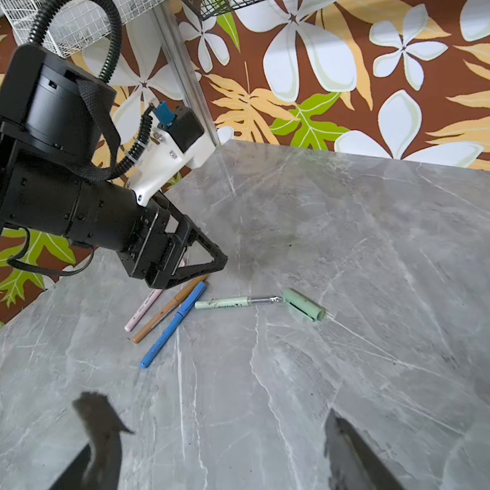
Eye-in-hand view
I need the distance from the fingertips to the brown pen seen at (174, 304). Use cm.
39.5 centimeters.
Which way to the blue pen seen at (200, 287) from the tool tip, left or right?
Left.
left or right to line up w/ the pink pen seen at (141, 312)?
Left.
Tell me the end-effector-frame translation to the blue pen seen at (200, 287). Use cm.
2.5 centimeters to the left, 17.8 centimeters down and 34.6 centimeters forward.
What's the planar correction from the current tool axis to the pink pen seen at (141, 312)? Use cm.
11.5 centimeters to the left and 21.8 centimeters down.
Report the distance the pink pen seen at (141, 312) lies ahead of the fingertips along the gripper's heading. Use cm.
34.6 centimeters.
